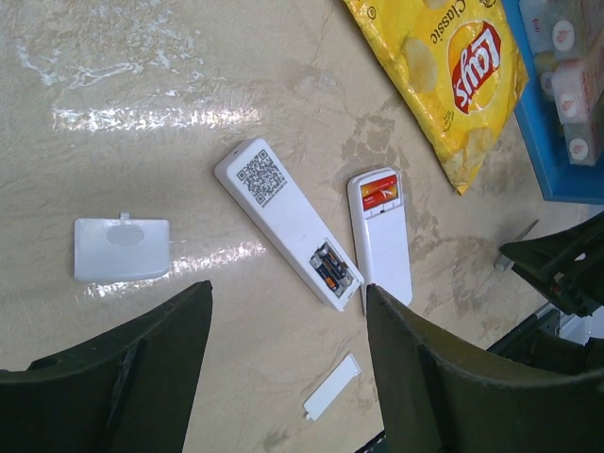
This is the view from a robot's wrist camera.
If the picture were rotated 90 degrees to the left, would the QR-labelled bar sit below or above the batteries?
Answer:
Below.
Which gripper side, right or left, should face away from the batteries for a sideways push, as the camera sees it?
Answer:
Left.
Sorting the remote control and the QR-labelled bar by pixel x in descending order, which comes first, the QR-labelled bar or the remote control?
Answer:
The remote control.
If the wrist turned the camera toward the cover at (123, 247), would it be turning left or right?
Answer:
Left.
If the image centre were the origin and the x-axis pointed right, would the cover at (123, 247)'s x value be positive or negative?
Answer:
Negative.
